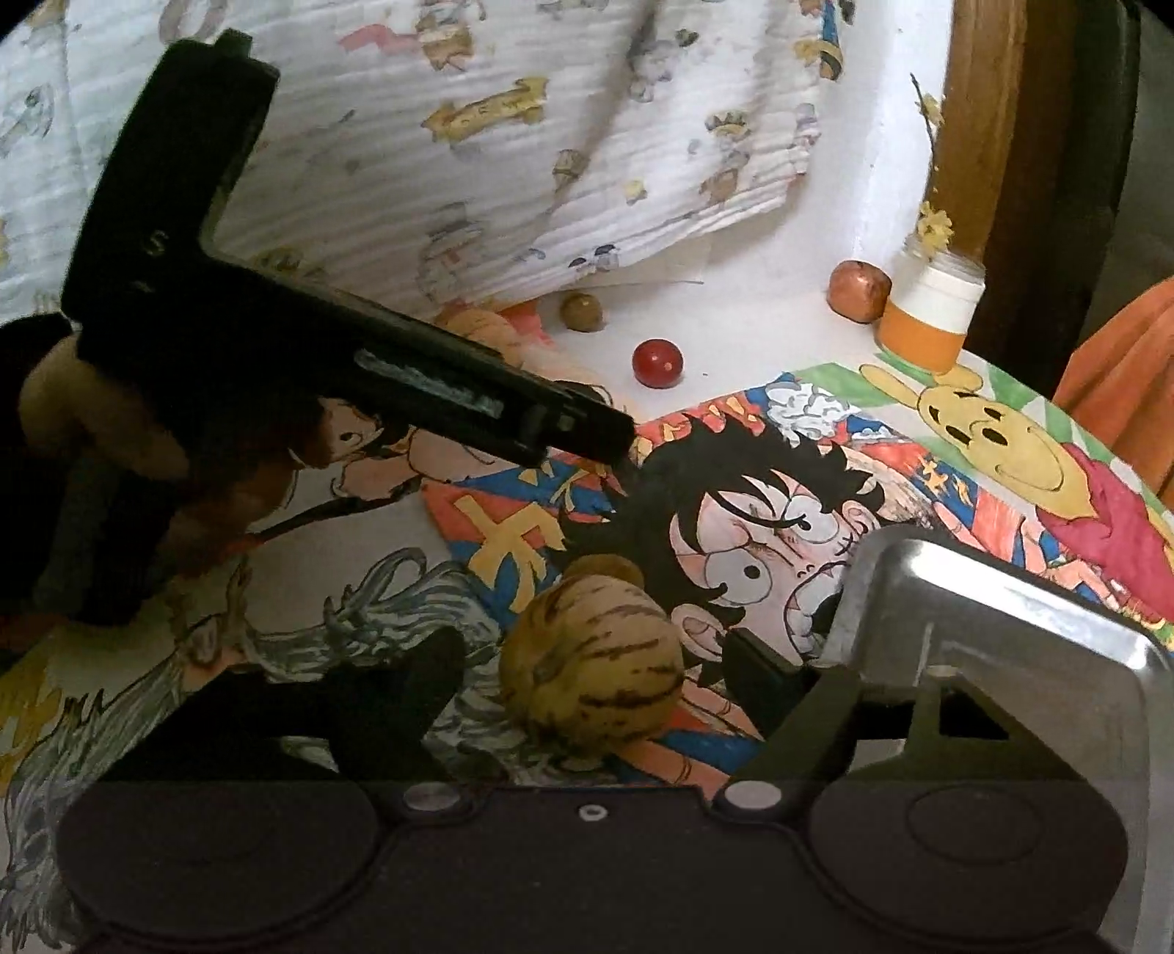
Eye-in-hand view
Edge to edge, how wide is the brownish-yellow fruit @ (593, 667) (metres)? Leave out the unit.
0.048
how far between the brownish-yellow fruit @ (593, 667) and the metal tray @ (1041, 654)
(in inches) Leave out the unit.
8.3
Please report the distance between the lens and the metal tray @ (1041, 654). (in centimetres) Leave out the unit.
18.1
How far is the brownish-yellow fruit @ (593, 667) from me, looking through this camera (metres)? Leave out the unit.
0.131
